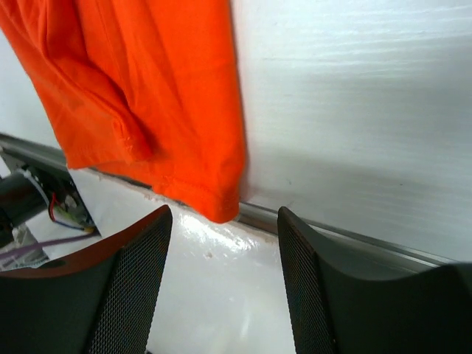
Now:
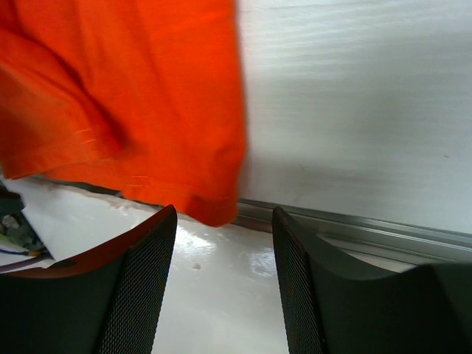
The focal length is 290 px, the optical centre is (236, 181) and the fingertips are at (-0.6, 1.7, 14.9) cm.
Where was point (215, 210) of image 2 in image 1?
[220, 210]
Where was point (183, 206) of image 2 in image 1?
[197, 203]
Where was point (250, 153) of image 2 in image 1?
[249, 166]
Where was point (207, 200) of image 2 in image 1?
[214, 201]
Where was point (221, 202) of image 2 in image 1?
[225, 203]
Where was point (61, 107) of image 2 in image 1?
[110, 119]
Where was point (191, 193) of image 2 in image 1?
[203, 194]
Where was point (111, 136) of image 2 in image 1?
[145, 144]
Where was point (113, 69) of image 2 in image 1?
[149, 94]
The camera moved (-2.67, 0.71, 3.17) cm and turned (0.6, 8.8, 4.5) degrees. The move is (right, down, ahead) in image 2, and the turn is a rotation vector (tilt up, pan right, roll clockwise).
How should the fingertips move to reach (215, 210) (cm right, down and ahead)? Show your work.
In image 1: (220, 210)
Lens distortion: small
Without the rotation = (220, 210) rotated by (-0.6, -8.8, -4.5) degrees = (177, 217)
Parallax in x = 177 - 215 = -38 px
Pixels from centre = 177 - 236 = -59 px
Depth = (focal length · move right - pixels from centre · move ahead) / parallax = (290 · (-2.67) - (-59) · 3.17) / (-38) = (-774.3 - (-187.03)) / (-38) = -587.27 / (-38) = 15.5 cm
Right of the camera = (x - centre x) · depth / focal length = (215 - 236) · 15.5 / 290 = -1.1 cm
Down from the camera = (y - centre y) · depth / focal length = (210 - 181) · 15.5 / 290 = 1.6 cm
From the fingertips = (right, down, depth) - fingertips = (-1.1, 1.6, 15.5) - (-0.6, 1.7, 14.9) = (-0.5, -0.1, 0.6) cm
Between the fingers? yes
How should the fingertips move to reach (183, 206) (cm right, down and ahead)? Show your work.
In image 1: (197, 203)
Lens distortion: small
Without the rotation = (197, 203) rotated by (-0.6, -8.8, -4.5) degrees = (152, 212)
Parallax in x = 152 - 183 = -31 px
Pixels from centre = 152 - 236 = -84 px
Depth = (focal length · move right - pixels from centre · move ahead) / parallax = (290 · (-2.67) - (-84) · 3.17) / (-31) = (-774.3 - (-266.28)) / (-31) = -508.02 / (-31) = 16.4 cm
Right of the camera = (x - centre x) · depth / focal length = (183 - 236) · 16.4 / 290 = -3.0 cm
Down from the camera = (y - centre y) · depth / focal length = (206 - 181) · 16.4 / 290 = 1.4 cm
From the fingertips = (right, down, depth) - fingertips = (-3.0, 1.4, 16.4) - (-0.6, 1.7, 14.9) = (-2.4, -0.3, 1.5) cm
Between the fingers? maybe
